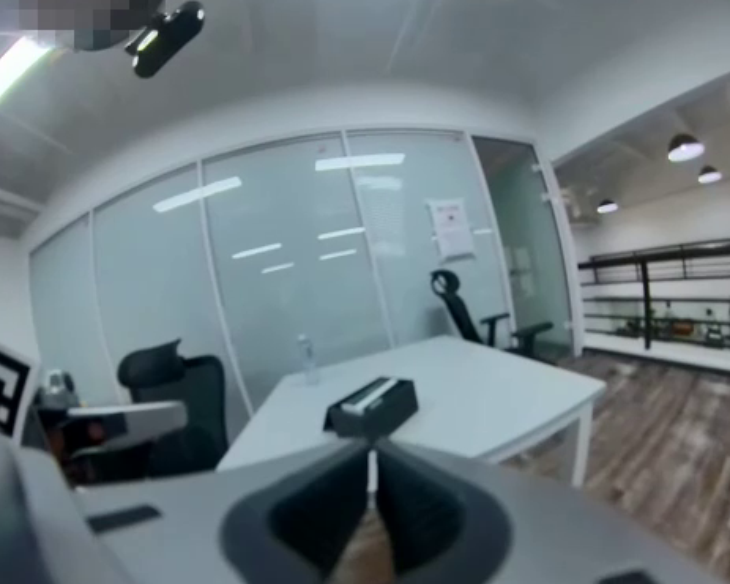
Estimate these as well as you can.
Give me the range from the camera to the spot at pixel column 300, row 297.
=> 155 centimetres
Which of the spot at pixel column 481, row 146 or the spot at pixel column 330, row 256 is the shorter distance from the camera?
=> the spot at pixel column 330, row 256
Between the spot at pixel column 569, row 243 and the spot at pixel column 276, row 251, which is at greater depth?
=> the spot at pixel column 569, row 243
Between the spot at pixel column 432, row 201 and the spot at pixel column 387, row 431, which is nearer the lens?
=> the spot at pixel column 387, row 431
